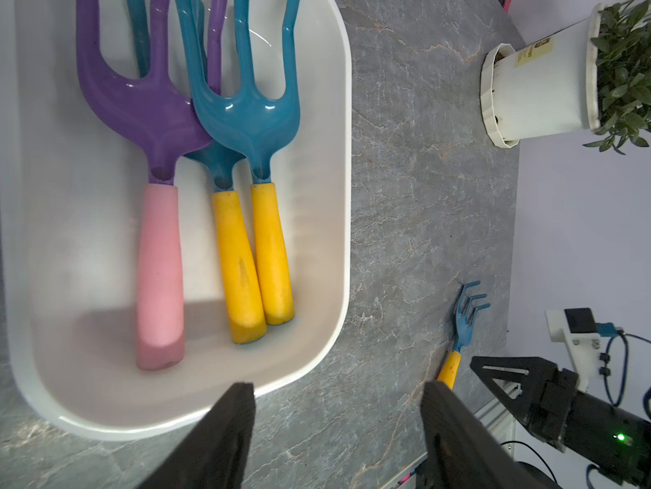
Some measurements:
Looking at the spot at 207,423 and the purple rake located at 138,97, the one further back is the purple rake located at 138,97.
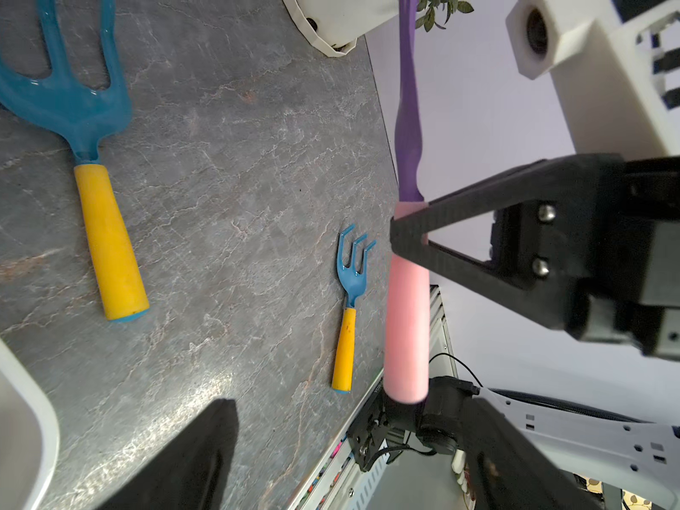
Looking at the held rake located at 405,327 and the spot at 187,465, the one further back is the held rake located at 405,327.
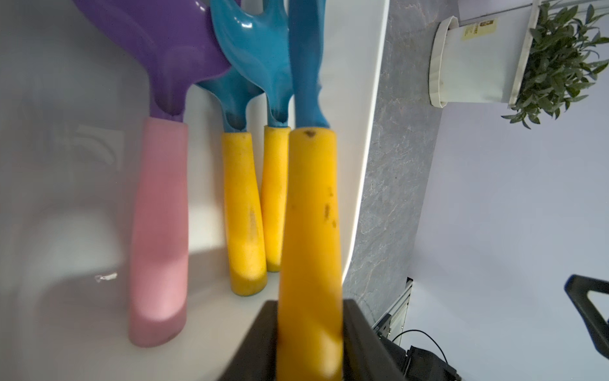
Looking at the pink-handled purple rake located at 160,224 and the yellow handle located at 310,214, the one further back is the pink-handled purple rake.
